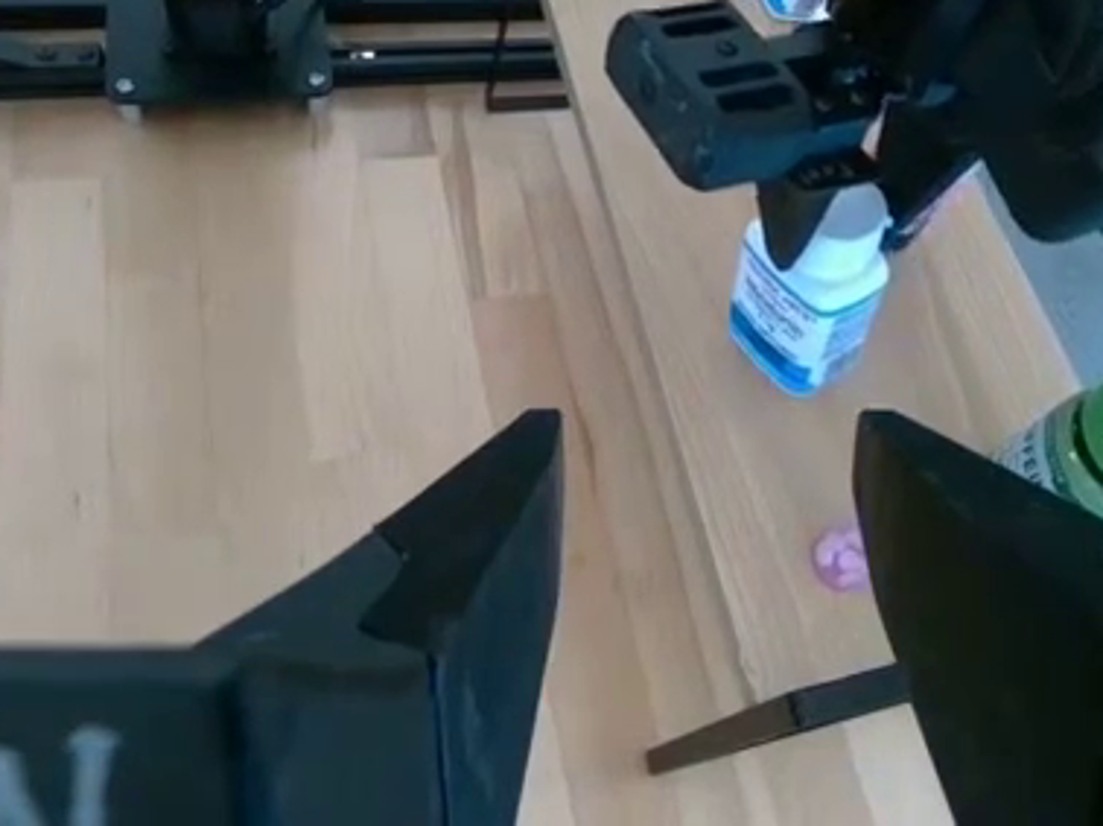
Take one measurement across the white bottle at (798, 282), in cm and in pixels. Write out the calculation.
Physical size ≈ 5.1 cm
Endpoints: (738, 270), (878, 298)
Size in pixels = √((878 - 738)² + (298 - 270)²) = 143 px
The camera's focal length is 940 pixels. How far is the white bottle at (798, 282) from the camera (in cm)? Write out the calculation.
Depth = focal length · physical size / size in pixels = 940 · 5.1 / 143 = 33.5 cm
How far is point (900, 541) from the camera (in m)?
0.090
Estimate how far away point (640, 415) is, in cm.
53.0
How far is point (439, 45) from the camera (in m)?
0.624
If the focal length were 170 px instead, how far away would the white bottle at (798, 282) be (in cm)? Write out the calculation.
Depth = focal length · physical size / size in pixels = 170 · 5.1 / 143 = 6.1 cm
